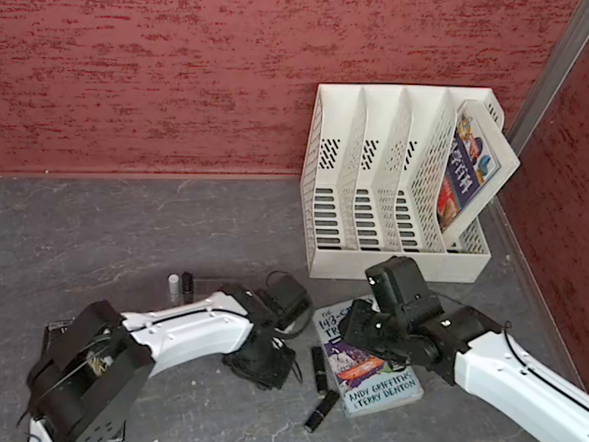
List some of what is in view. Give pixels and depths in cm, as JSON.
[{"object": "black lipstick", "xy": [312, 422], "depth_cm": 87.2}, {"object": "colourful book in rack", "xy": [474, 160], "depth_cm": 97.0}, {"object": "white file organizer rack", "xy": [370, 174], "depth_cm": 119.0}]
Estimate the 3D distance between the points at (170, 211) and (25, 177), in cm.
35.9
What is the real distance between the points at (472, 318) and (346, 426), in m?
0.362
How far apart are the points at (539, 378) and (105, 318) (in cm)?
42.8
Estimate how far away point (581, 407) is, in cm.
48.3
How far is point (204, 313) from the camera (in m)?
0.621
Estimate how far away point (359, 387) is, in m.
0.896
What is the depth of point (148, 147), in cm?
121.1
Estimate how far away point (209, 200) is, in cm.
120.1
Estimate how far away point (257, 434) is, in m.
0.869
